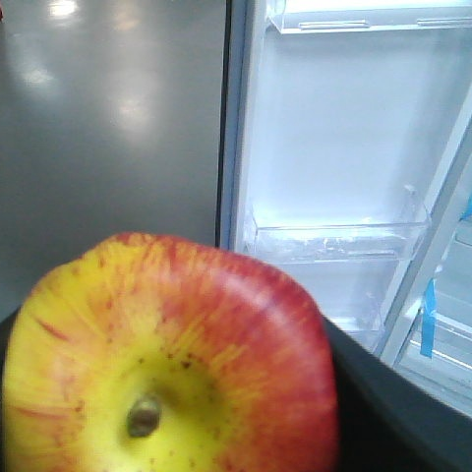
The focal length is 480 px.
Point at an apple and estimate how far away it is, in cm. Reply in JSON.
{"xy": [165, 353], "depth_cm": 8.7}
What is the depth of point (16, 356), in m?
0.084
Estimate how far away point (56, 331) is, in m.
0.085
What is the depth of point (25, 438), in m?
0.080
